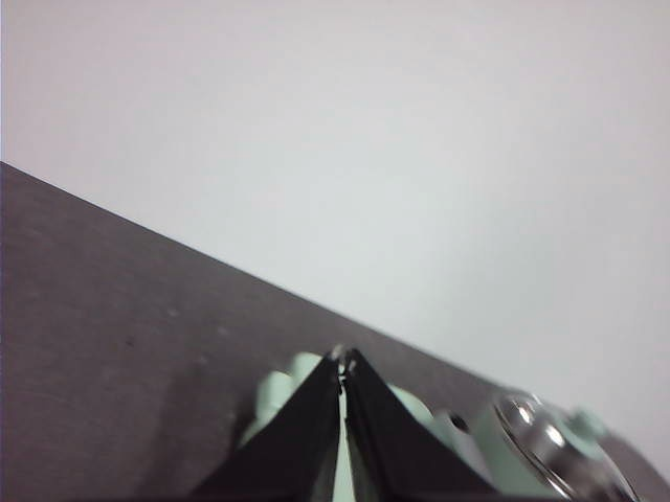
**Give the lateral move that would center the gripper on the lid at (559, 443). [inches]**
right 7.9 inches

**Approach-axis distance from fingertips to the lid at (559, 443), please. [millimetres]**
approx. 250 millimetres

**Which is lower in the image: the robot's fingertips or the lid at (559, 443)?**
the lid at (559, 443)

